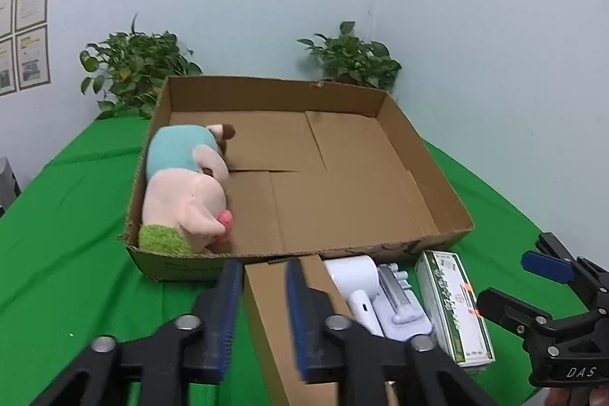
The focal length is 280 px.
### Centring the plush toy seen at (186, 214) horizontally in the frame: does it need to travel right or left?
right

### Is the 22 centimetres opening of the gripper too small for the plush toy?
no

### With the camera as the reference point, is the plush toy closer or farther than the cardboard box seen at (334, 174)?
closer

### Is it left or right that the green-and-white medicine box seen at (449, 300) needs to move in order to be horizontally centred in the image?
left

